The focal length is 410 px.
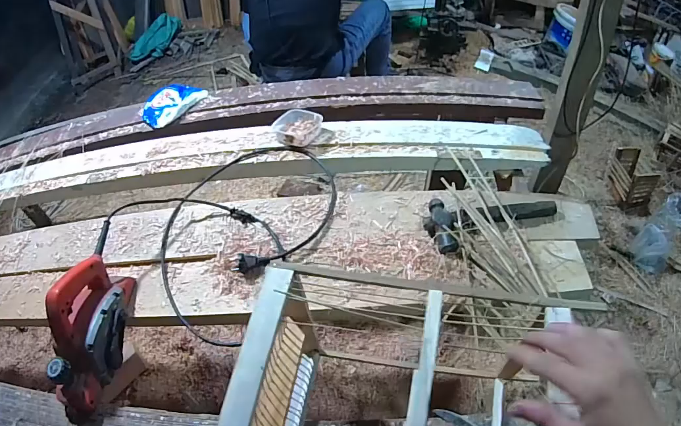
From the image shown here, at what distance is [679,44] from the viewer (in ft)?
7.038

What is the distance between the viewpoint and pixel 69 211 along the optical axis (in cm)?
163.7

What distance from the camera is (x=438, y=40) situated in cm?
209.5

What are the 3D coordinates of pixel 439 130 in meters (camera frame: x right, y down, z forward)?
(0.223, -0.193, 0.900)

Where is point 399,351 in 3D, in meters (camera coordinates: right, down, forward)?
(0.153, 0.356, 1.000)

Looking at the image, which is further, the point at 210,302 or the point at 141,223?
the point at 141,223

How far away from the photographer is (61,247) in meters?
0.739

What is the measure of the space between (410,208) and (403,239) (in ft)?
0.237

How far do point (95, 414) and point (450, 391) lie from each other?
0.777 meters

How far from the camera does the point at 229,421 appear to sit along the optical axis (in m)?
0.295

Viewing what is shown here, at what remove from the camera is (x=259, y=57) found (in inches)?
60.74

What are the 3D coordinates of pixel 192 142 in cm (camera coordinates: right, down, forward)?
(-35.3, -17.6, 91.9)

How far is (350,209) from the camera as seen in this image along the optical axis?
0.747 metres

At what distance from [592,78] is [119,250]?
1256 millimetres

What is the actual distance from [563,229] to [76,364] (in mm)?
895

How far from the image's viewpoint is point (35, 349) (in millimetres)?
986

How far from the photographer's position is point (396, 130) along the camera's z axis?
2.950 ft

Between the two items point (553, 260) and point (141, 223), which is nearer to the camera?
point (553, 260)

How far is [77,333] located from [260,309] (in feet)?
1.218

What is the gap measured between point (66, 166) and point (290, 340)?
2.906 ft
